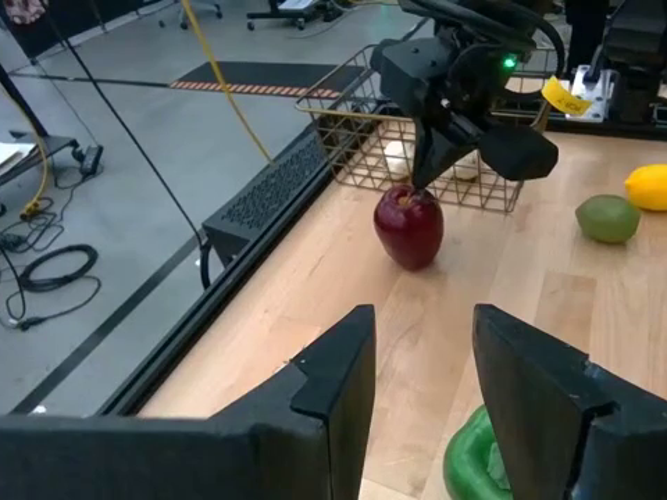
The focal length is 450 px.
If you ran a tape measure from the lens to each object, which of the apple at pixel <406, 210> or the green pepper at pixel <474, 477> would give the smaller reading?
A: the green pepper
B: the apple
Answer: A
Where, left or right, would the green pepper at pixel <474, 477> be in a top-bottom flipped copy of the picture?
A: left
B: right
Answer: B
